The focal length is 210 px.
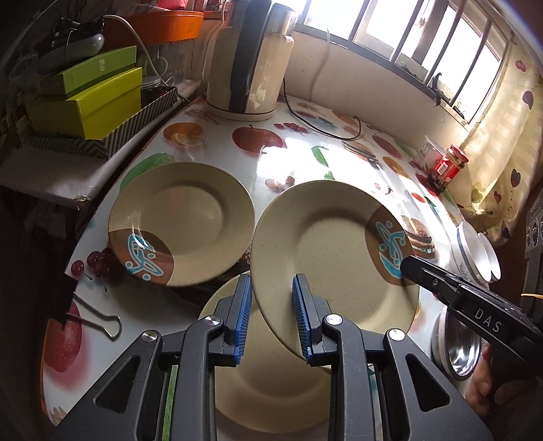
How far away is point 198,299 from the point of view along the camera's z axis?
0.533 ft

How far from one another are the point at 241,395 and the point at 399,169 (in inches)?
20.18

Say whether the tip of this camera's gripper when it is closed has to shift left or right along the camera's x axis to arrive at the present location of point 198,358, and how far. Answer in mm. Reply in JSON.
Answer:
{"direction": "left", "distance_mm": 24}

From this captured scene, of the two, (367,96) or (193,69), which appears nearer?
(193,69)

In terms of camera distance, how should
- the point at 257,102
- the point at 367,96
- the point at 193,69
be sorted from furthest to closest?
the point at 367,96, the point at 193,69, the point at 257,102

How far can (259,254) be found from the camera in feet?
0.408

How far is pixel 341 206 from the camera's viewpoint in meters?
0.162

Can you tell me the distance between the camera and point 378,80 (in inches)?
16.96

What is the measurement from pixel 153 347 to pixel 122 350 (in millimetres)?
114

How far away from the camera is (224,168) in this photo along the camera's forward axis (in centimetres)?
25.8

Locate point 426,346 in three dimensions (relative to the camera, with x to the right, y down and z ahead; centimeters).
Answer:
(19.8, 15.0, 17.4)

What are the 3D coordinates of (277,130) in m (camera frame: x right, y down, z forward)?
(0.013, -0.174, 0.348)

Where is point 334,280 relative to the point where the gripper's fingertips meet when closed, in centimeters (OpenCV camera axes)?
(4.6, 0.3, 0.9)

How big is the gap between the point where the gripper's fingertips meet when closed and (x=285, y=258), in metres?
0.018

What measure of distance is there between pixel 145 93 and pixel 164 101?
0.048 m

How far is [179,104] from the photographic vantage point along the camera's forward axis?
0.377 meters

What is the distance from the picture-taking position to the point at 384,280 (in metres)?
0.146

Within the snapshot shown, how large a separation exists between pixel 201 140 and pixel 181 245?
0.182m

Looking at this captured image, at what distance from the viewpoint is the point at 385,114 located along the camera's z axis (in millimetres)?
510

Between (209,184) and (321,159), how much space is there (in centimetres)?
19.7

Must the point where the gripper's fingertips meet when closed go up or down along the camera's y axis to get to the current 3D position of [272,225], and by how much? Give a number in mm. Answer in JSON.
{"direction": "up", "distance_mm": 36}

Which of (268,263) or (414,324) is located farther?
(414,324)

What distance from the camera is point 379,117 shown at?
523 mm

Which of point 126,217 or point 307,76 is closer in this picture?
point 126,217

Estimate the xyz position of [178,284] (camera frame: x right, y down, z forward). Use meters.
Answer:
(-0.071, 0.044, 0.147)

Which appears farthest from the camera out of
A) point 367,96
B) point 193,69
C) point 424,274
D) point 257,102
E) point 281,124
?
point 367,96
